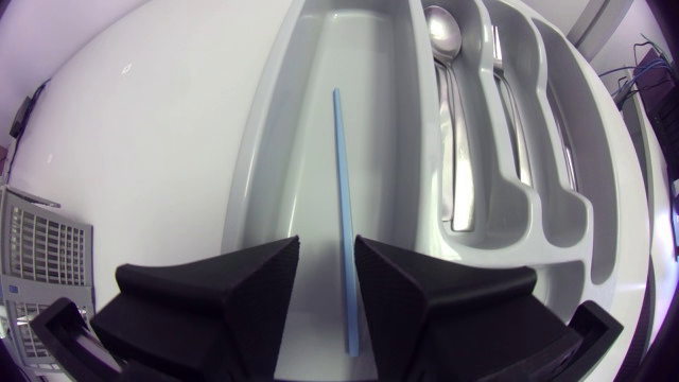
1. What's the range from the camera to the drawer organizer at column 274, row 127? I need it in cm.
roughly 12.1 centimeters
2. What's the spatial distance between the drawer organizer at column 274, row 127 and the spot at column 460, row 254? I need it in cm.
roughly 10.8 centimeters
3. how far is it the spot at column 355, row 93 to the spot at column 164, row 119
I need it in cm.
roughly 17.1 centimeters
